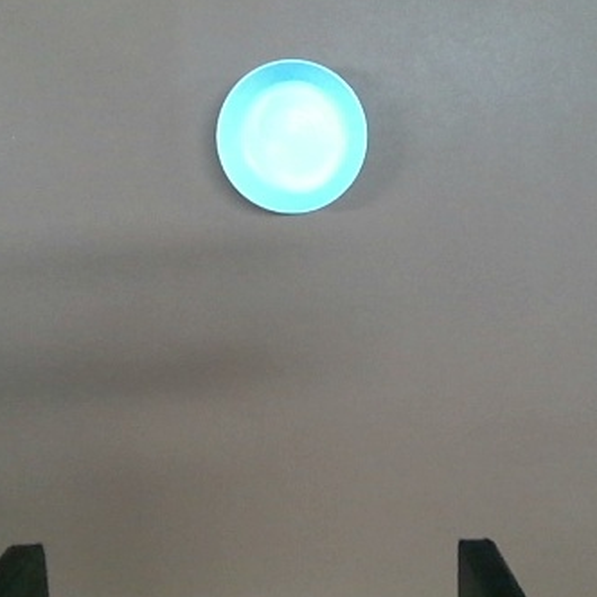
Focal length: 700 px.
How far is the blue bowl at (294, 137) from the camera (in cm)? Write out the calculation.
Actual size ~ 12.4 cm
Edge pixels: (280, 213), (302, 60)
Apparent size = sqrt((302 - 280)**2 + (213 - 60)**2) = 155 px
Depth = focal length * actual size / apparent size = 700 * 12.4 / 155 = 56.0 cm
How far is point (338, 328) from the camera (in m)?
0.629
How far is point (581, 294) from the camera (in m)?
0.612
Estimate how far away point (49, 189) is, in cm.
61.2
